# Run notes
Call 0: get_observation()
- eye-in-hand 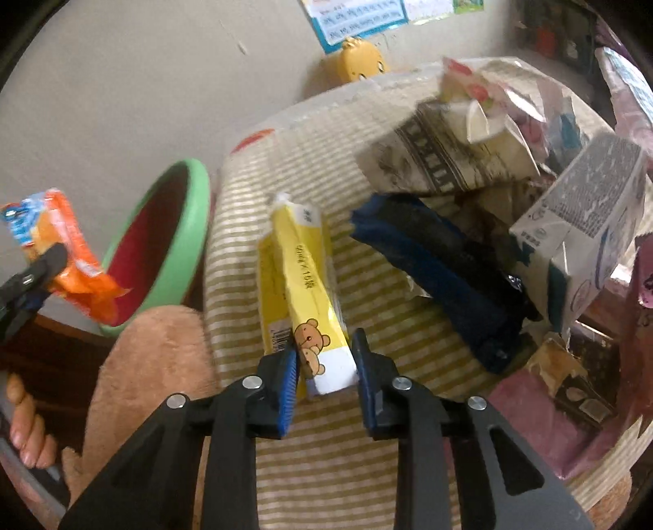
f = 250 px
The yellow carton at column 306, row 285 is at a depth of 4.2 inches.
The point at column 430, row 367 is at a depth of 4.9 inches.
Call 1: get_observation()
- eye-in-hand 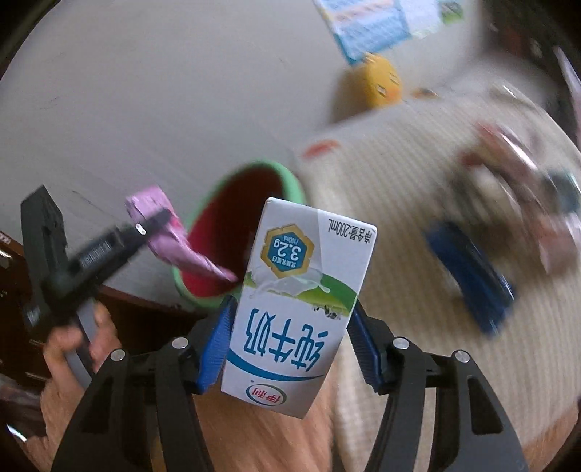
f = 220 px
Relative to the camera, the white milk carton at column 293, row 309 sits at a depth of 3.8 inches.
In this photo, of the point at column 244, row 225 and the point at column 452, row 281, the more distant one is the point at column 244, row 225.
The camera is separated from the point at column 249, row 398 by 3.9 inches.
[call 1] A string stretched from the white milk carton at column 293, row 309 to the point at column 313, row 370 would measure 1.3 inches.
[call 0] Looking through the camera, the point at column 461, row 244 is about 3.9 inches away.
